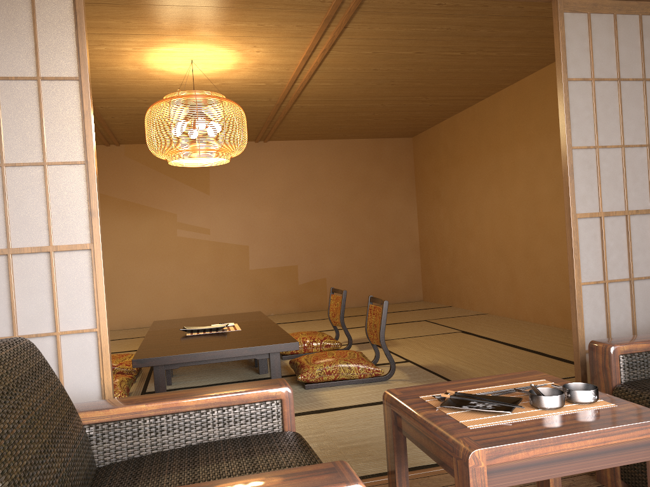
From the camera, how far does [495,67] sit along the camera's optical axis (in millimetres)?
5262

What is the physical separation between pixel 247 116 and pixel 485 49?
2876mm

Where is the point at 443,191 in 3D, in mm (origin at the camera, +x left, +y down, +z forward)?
(-1613, -867, 7667)

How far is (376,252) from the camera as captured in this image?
844 centimetres

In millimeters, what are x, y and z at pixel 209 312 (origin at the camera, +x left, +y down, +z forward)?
(1614, 807, 7882)

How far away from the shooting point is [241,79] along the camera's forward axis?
5100 mm

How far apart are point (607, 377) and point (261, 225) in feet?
21.0

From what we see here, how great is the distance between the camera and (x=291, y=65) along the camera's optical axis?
4.81 m

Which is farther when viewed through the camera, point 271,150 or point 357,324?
point 271,150

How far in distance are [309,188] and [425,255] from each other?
200cm

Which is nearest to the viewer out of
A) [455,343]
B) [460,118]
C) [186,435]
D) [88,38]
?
[186,435]

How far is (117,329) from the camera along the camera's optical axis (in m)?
7.60

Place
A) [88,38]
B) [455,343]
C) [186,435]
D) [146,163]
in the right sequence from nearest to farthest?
[186,435] → [88,38] → [455,343] → [146,163]

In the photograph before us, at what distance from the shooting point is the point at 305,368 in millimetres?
3768

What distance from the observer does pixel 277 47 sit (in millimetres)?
4347

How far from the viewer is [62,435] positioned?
1.33m

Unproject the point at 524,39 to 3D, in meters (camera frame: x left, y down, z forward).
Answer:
(-1.62, -1.74, 4.55)

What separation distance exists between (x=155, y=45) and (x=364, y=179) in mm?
4655

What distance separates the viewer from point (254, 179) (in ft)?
26.3

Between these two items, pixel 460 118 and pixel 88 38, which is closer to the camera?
pixel 88 38

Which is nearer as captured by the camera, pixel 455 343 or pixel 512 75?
pixel 455 343

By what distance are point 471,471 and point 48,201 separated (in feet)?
5.29

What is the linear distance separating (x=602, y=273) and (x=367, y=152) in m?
5.95
